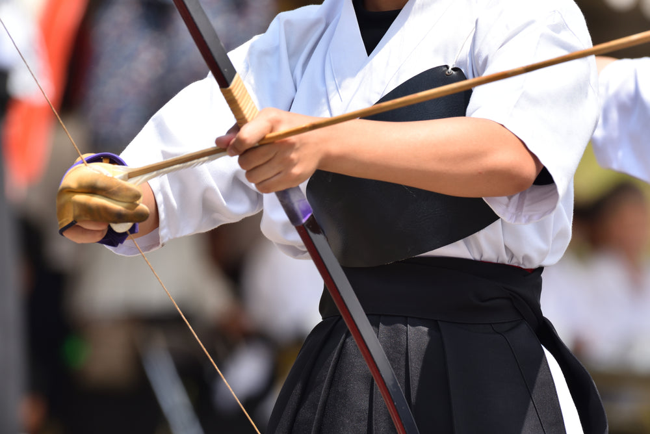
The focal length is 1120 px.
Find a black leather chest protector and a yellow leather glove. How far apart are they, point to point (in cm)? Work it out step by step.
Black leather chest protector: at (390, 204), depth: about 120.9 cm
Yellow leather glove: at (97, 197), depth: about 113.5 cm
Offset across the image: about 30.2 cm
Depth offset = 120.9 - 113.5 = 7.4 cm
Straight-line distance = sqrt(offset across the image^2 + depth offset^2) = sqrt(30.2^2 + 7.4^2) = 31.1 cm
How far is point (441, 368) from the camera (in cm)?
118.7
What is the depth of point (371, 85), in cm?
125.5
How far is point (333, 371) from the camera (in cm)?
123.1
